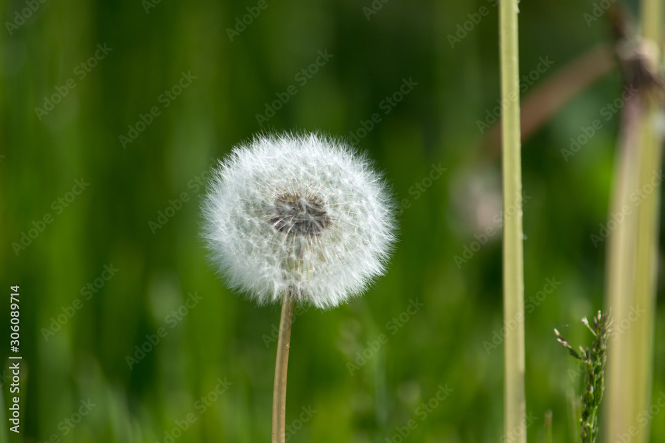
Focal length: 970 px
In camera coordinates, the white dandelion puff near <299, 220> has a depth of 22.0 cm.
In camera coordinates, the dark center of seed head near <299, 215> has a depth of 22.1 cm.
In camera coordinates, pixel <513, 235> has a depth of 21.1 cm.
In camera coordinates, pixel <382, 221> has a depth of 23.2 cm.
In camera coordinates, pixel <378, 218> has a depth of 23.2 cm.
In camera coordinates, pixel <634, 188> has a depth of 25.5 cm.
